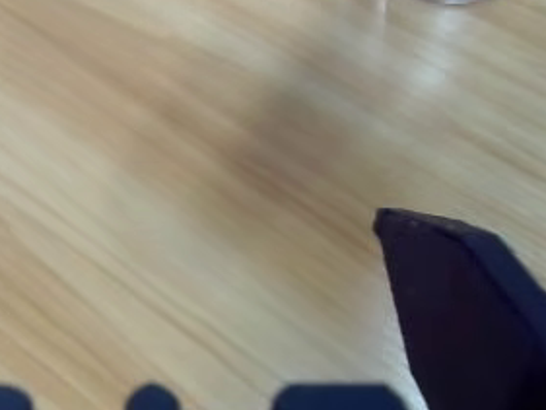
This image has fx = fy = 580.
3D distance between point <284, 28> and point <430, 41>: 7 cm
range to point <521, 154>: 28 cm
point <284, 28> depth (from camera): 30 cm
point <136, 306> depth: 29 cm
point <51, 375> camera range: 30 cm
